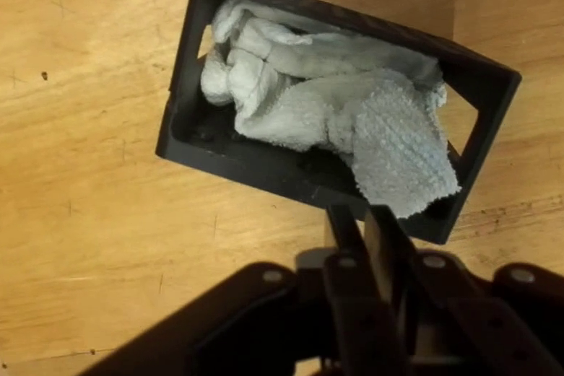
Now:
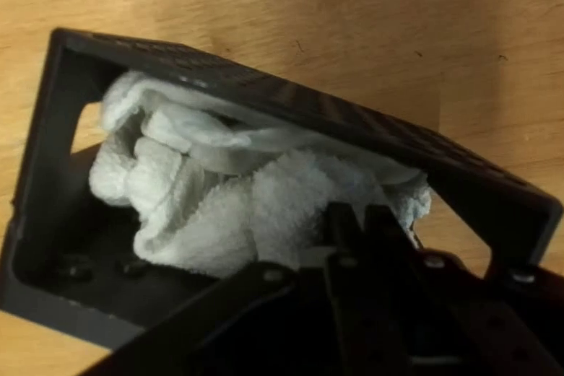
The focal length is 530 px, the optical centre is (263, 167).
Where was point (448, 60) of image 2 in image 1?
out of view
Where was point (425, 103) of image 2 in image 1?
[443, 17]
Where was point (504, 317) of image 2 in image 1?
on the gripper
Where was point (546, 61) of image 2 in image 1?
out of view
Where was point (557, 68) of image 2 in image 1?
out of view
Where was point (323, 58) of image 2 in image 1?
out of view
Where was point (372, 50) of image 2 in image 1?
out of view
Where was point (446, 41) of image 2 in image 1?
out of view
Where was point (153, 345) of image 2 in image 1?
on the gripper
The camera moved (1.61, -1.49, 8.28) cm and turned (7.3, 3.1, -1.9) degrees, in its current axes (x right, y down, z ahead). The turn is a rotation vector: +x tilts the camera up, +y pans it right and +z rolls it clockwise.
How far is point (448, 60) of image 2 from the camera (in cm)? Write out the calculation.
Match in image 1: out of view, so can't triangulate
Depth ~ 25.2 cm
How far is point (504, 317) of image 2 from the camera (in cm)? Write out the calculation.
Match in image 1: it moves with the camera, so can't triangulate
Depth ~ 9.8 cm
